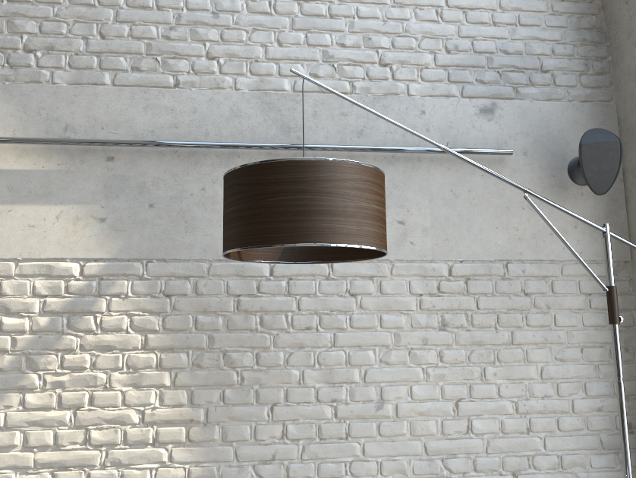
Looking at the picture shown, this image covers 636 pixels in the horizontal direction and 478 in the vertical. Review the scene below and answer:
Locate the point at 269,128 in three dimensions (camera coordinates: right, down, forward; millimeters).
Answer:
(-222, -510, 3065)

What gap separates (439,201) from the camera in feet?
10.3

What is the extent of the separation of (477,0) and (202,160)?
1.59m

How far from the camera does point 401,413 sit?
298 centimetres

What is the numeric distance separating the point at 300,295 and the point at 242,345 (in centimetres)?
33

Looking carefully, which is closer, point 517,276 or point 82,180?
point 82,180

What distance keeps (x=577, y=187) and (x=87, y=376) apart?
94.5 inches

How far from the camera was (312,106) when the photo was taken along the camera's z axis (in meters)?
3.11

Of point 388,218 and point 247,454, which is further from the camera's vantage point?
point 388,218

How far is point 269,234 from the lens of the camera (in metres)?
2.03

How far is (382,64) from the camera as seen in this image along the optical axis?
322 cm

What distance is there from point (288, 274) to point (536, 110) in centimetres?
146

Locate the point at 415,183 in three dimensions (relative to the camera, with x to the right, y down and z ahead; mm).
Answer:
(454, -259, 3137)

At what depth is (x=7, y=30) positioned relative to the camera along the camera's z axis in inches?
116

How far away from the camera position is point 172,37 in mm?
3053

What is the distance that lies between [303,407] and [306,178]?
127 cm

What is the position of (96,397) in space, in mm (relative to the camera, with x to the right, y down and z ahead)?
(-924, 656, 2797)

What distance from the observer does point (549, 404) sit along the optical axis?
3092mm

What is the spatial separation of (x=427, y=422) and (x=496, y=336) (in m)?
0.50

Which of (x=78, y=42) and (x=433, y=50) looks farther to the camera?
(x=433, y=50)

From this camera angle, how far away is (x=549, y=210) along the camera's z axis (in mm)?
3220
